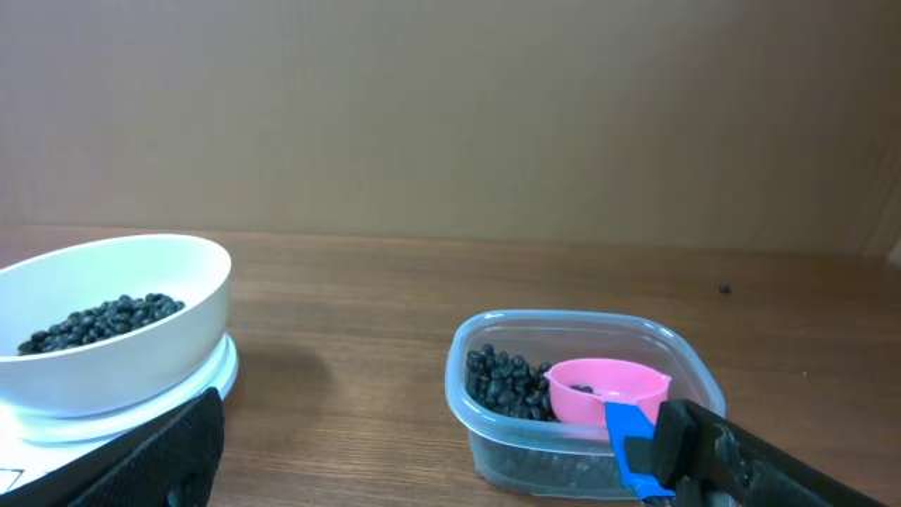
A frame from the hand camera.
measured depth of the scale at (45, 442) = 281 millimeters
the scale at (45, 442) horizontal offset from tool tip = 249 millimeters left
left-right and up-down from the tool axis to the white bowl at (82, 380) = 207 millimeters left, then 102 millimeters down
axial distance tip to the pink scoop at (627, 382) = 179 millimeters
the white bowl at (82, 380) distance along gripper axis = 130 millimeters
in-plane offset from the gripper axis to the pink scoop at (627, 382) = 124 millimeters right, then 141 millimeters down
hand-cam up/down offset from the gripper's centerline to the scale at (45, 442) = 153 millimeters down
